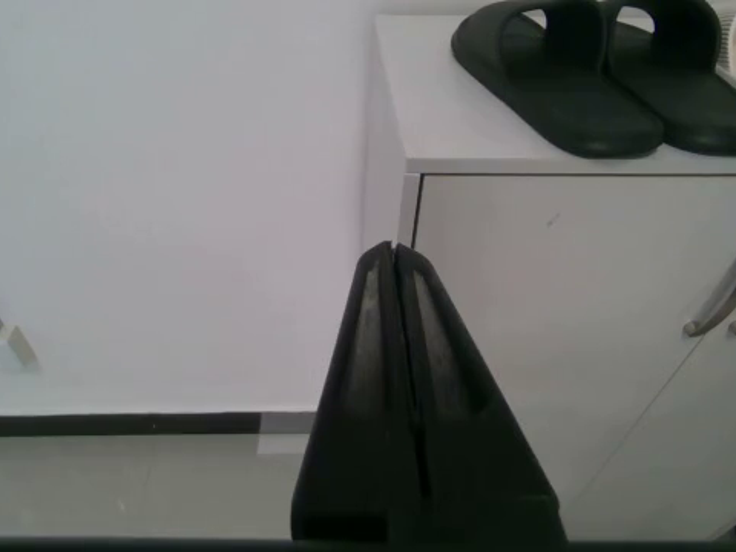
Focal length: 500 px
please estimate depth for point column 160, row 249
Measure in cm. Around 58.5 cm.
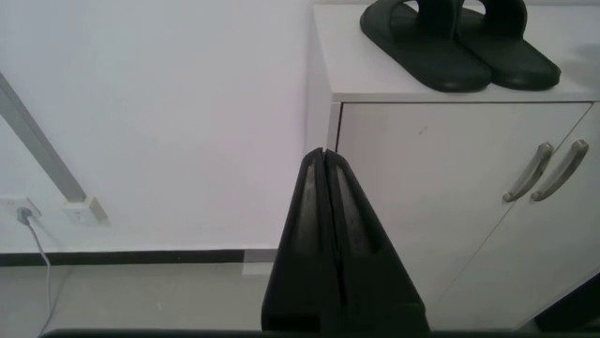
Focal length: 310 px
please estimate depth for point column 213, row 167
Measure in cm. Around 62.6 cm.
